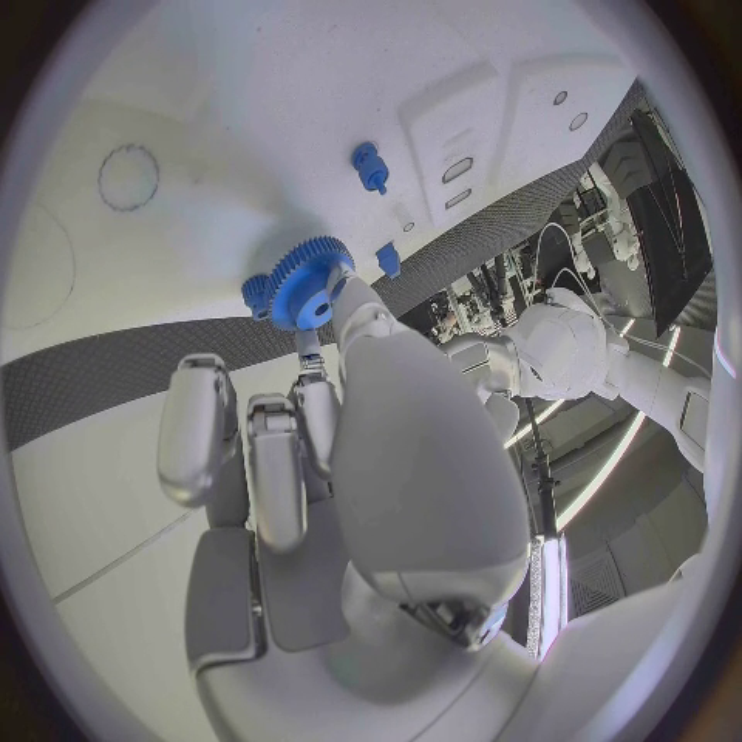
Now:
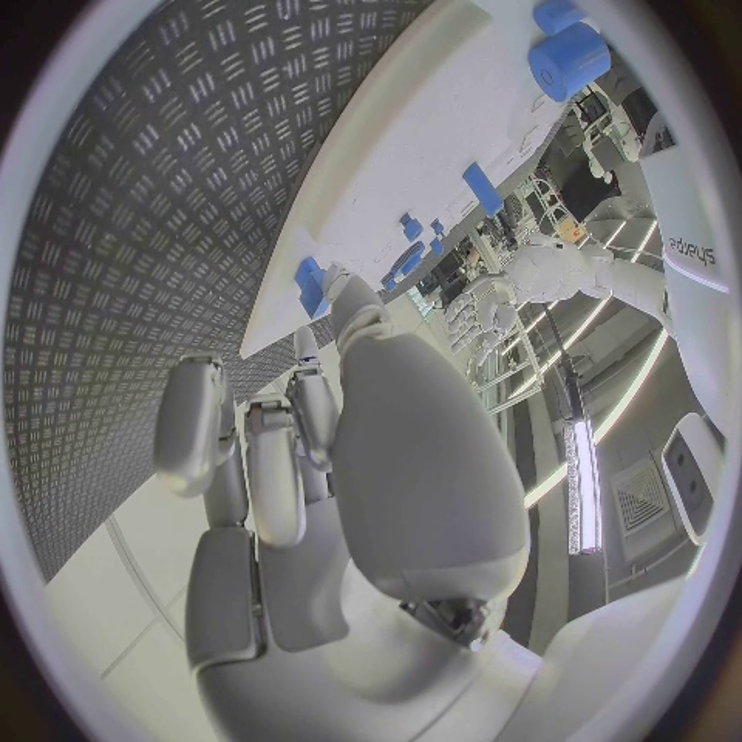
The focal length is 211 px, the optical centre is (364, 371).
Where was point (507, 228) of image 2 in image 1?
[494, 292]
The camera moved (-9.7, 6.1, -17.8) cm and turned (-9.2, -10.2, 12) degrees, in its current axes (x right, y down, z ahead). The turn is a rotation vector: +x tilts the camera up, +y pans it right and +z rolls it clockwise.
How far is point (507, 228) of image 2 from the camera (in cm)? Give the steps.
Same point in image 1: (494, 292)
Lens distortion: too large to triangulate
Depth ≈ 69.2 cm
